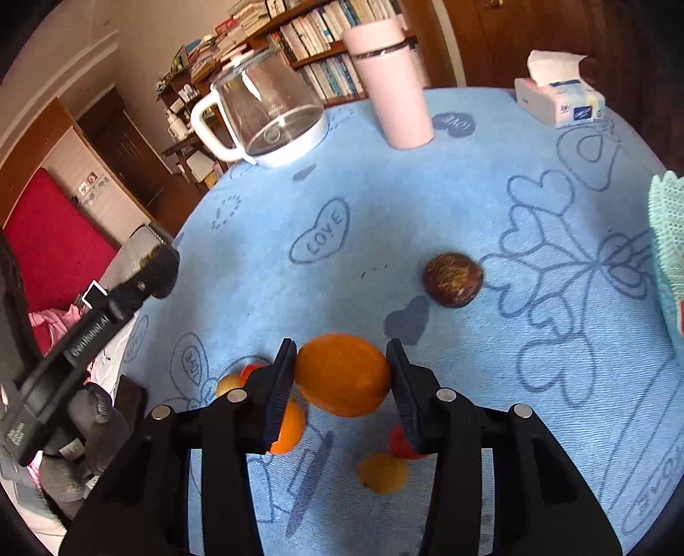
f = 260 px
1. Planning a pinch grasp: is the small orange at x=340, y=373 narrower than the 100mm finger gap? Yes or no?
yes
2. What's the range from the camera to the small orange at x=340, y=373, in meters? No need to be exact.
0.10m
